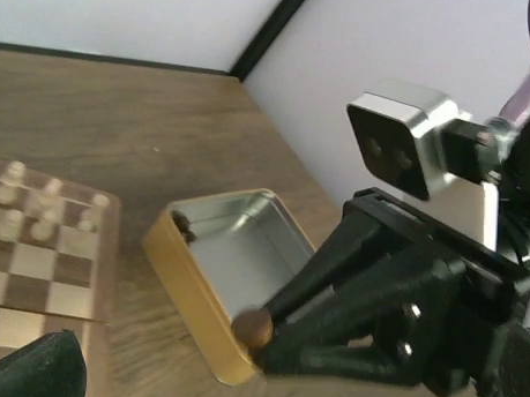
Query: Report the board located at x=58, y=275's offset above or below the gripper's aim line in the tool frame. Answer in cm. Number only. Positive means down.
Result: 14.4
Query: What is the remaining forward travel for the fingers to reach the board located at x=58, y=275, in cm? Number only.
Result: 23.2
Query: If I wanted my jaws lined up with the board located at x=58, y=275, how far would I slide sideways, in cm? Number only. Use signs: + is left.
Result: 18.9
